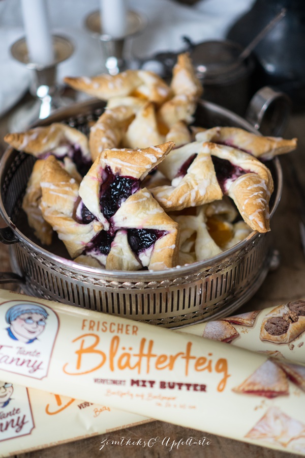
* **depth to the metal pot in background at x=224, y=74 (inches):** 35
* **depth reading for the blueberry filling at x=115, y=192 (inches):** 26
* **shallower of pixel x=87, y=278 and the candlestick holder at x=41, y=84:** pixel x=87, y=278
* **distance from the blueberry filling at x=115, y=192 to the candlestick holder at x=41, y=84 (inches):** 12
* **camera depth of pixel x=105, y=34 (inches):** 37
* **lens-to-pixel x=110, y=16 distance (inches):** 36
